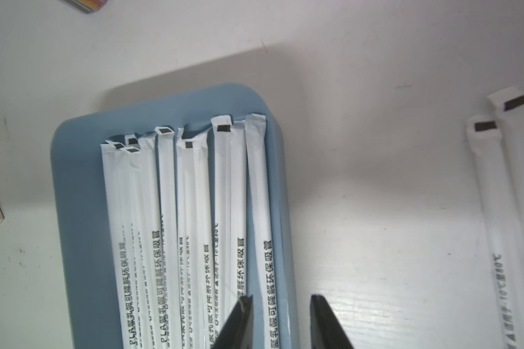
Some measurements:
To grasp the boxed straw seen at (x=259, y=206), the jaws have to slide left.
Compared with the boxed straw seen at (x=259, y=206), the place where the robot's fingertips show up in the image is lower.
